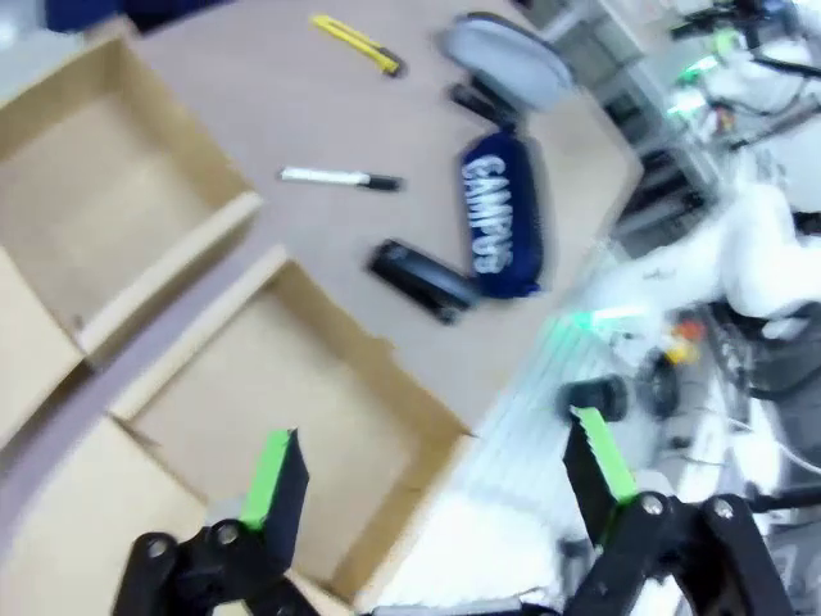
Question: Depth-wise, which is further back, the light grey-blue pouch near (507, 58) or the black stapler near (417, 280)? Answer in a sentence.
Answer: It's the light grey-blue pouch.

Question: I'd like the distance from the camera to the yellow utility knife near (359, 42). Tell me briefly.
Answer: Roughly 56.4 cm from the viewpoint.

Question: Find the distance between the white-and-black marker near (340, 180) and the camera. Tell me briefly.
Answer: Approximately 49.7 cm.

